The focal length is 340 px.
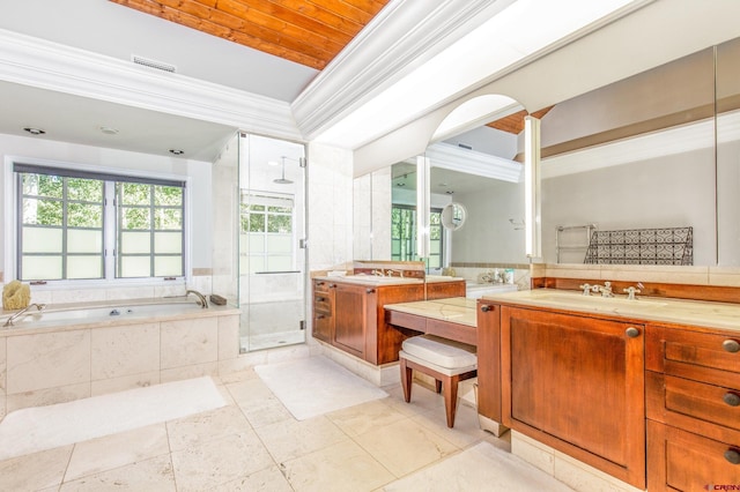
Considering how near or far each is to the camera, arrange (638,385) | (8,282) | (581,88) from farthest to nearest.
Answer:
(8,282) → (581,88) → (638,385)

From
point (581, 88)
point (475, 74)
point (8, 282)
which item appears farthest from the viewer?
point (8, 282)

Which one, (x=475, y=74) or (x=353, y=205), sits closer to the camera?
(x=475, y=74)

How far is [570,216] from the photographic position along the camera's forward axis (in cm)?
198

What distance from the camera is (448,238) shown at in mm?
2791

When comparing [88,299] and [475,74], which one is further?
[88,299]

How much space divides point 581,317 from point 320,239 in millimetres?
2714

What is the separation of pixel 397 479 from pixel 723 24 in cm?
248

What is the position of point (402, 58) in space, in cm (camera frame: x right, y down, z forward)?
(21, -120, 217)

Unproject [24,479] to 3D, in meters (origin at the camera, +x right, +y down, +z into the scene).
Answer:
(-1.70, 1.16, 1.68)

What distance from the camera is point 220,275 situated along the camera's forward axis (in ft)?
13.1

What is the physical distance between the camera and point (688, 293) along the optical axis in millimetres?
1573

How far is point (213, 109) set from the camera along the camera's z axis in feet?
10.2

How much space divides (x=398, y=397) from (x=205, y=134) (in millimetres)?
3082

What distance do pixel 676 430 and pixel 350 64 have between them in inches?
104

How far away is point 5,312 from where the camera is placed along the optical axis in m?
2.91

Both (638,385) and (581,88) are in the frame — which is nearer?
(638,385)

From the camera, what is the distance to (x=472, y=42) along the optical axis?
1938 millimetres

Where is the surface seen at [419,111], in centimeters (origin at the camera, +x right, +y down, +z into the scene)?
(42, -115, 291)

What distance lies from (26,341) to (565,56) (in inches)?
159

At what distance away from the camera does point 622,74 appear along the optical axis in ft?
5.61

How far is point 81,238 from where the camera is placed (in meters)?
3.78

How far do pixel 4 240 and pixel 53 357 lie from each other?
174 cm
